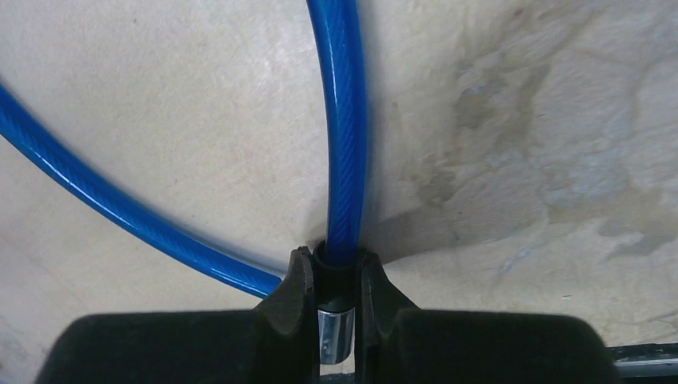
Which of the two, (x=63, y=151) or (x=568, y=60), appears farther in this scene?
(x=63, y=151)

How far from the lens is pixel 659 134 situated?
0.095 m

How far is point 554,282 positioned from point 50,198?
251 mm

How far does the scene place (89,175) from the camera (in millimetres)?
162

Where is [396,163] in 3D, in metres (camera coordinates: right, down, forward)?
(0.018, -0.012, 0.121)

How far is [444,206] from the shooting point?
126mm

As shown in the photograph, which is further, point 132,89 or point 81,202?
point 81,202

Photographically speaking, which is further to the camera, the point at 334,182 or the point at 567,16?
the point at 334,182

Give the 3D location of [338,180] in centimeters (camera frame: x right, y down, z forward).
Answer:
(-0.2, -0.6, 11.9)

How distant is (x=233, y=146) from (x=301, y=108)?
0.115ft

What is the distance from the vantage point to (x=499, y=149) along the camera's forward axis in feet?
0.358

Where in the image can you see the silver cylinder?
(336, 336)

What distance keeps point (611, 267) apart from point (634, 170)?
0.133 ft

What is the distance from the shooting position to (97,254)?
20.9 centimetres

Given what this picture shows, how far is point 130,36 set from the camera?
0.120 metres

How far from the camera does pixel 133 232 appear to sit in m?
0.166

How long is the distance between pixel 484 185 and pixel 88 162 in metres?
0.176

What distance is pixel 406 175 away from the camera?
123mm
